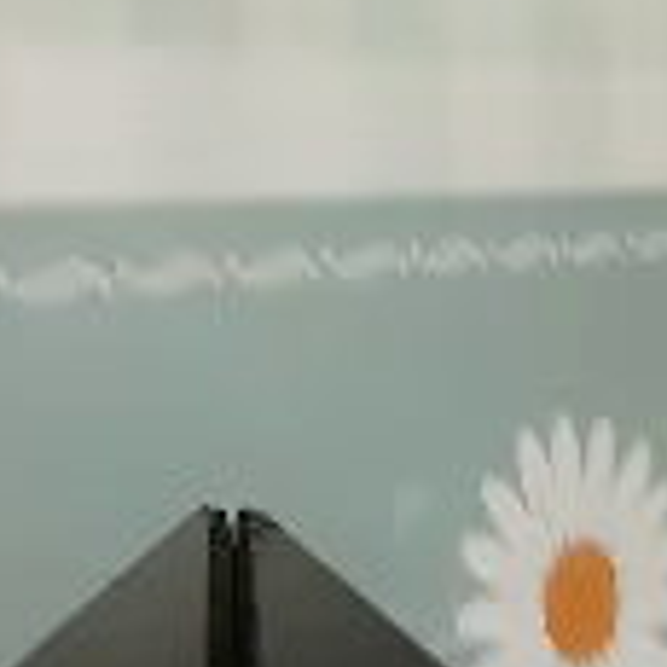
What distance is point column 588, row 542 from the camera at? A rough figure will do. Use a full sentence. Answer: The estimated depth of point column 588, row 542 from the camera is 0.46 m.
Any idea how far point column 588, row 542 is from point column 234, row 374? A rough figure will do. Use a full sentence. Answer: Measured in 3D, the distance from point column 588, row 542 to point column 234, row 374 is 0.15 m.
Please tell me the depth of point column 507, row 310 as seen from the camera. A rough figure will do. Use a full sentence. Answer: In this image, the depth of point column 507, row 310 is roughly 0.43 m.
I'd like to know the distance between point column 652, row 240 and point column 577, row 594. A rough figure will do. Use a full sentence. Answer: Point column 652, row 240 and point column 577, row 594 are 0.12 m apart.
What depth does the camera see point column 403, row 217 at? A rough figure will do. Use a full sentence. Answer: Seen from the camera, point column 403, row 217 lies at a depth of 0.41 m.
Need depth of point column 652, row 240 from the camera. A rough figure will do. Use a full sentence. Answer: Measured from the camera, point column 652, row 240 is 0.48 m away.
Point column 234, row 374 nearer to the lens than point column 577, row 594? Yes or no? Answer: Yes
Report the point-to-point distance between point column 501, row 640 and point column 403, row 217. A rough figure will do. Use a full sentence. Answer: From point column 501, row 640 to point column 403, row 217 it is 0.13 m.
